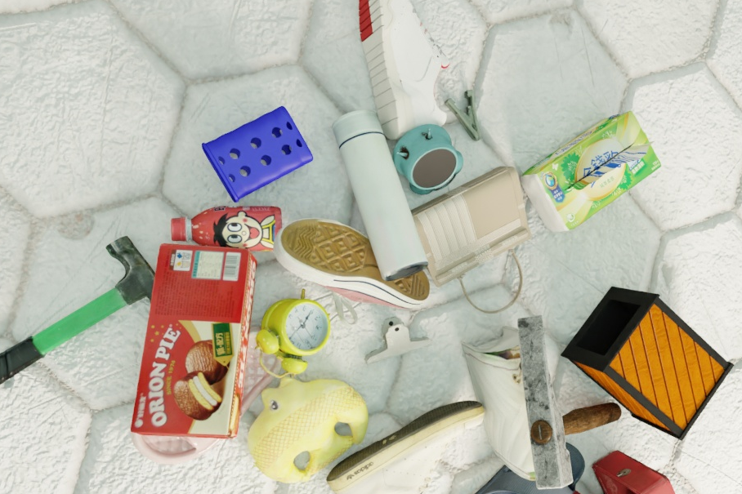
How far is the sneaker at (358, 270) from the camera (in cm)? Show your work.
Edge pixels: (278, 232), (428, 296)
True span parallel to the image plane ≈ 22.3 cm
Span in the image = sqrt((428 - 278)^2 + (296 - 232)^2) = 163 px
Focal length ≈ 750 px
Depth = focal length * true span / span in the image = 750 * 22.3 / 163 = 102.6 cm
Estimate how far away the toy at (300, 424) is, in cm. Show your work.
Edge pixels: (249, 430), (366, 430)
True span parallel to the image plane ≈ 16.1 cm
Span in the image = 366 - 249 = 117 px
Depth = focal length * true span / span in the image = 750 * 16.1 / 117 = 103.2 cm
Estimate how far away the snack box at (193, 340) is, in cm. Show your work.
Edge pixels: (201, 245), (181, 437)
True span parallel to the image plane ≈ 24.1 cm
Span in the image = sqrt((201 - 181)^2 + (437 - 245)^2) = 193 px
Depth = focal length * true span / span in the image = 750 * 24.1 / 193 = 93.7 cm
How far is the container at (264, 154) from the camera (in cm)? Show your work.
Edge pixels: (217, 174), (298, 129)
True span parallel to the image plane ≈ 12.3 cm
Span in the image = sqrt((298 - 217)^2 + (174 - 129)^2) = 93 px
Depth = focal length * true span / span in the image = 750 * 12.3 / 93 = 99.2 cm
